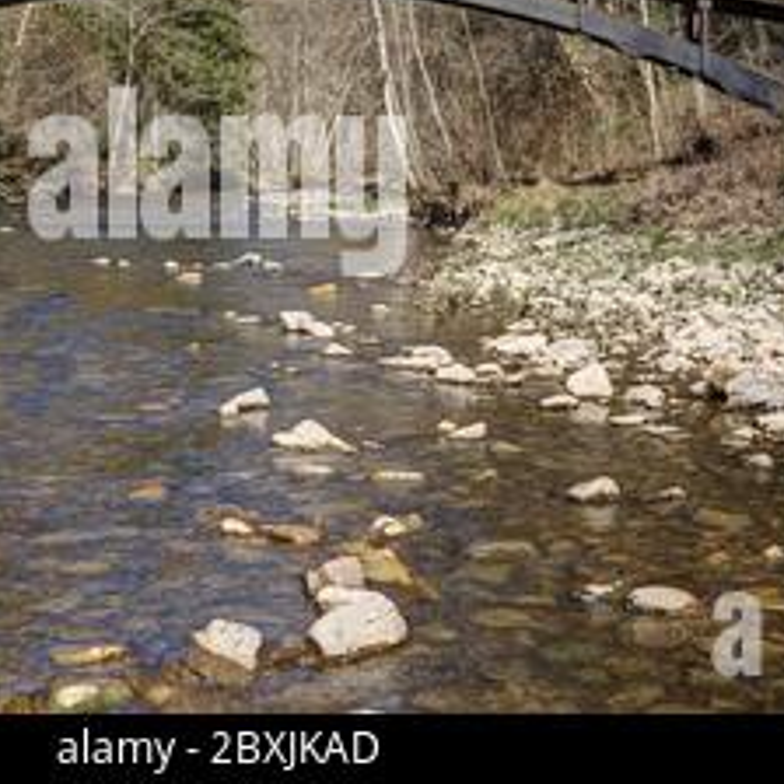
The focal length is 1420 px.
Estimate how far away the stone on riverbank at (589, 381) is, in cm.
961.7
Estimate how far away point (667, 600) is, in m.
5.66
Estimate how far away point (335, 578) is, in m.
5.96
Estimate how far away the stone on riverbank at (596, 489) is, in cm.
724.2
